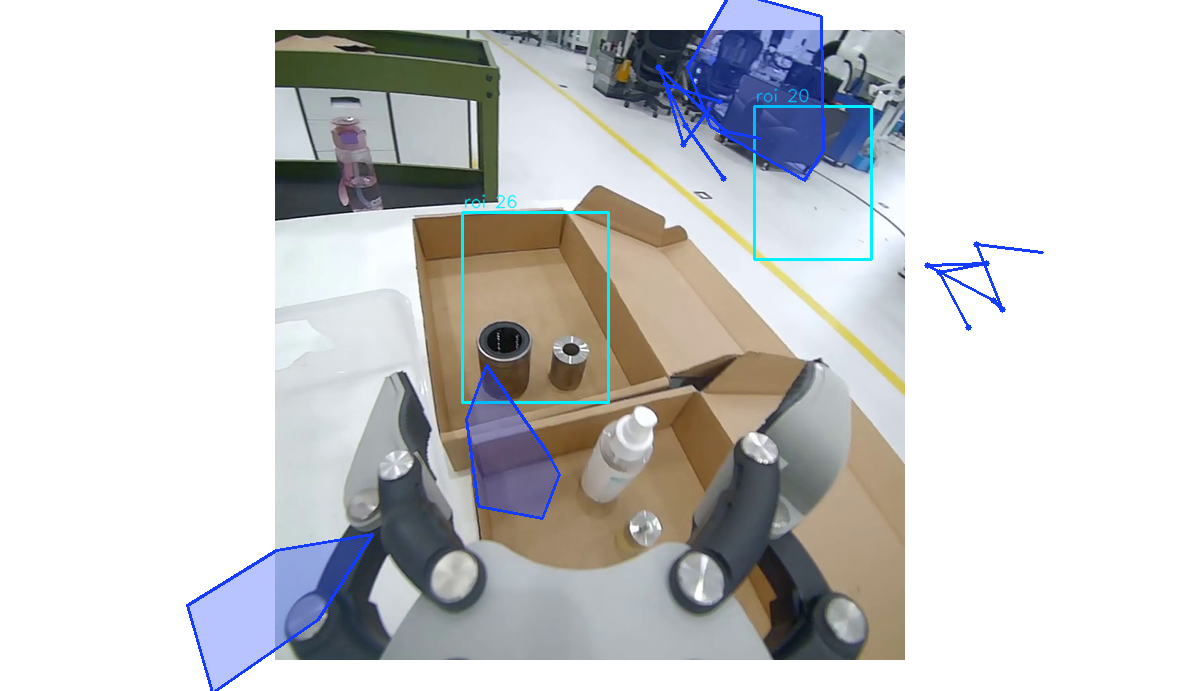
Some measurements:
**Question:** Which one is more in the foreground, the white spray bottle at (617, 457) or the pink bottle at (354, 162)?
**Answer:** the white spray bottle

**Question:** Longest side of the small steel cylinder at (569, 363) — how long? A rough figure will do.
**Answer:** 61 millimetres

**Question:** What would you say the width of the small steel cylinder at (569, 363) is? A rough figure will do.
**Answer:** 37 millimetres

